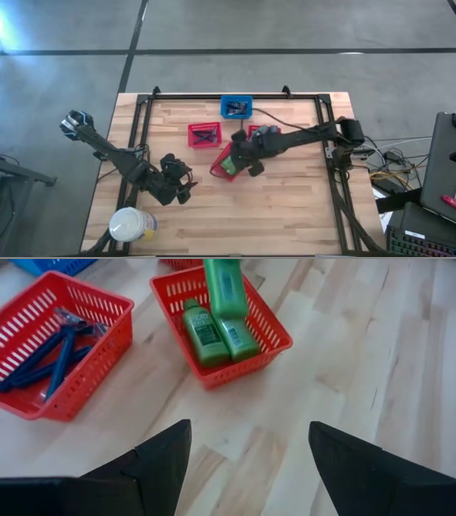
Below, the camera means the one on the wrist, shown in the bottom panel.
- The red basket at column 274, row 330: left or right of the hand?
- Right
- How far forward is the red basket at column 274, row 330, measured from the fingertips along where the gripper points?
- 7.5in
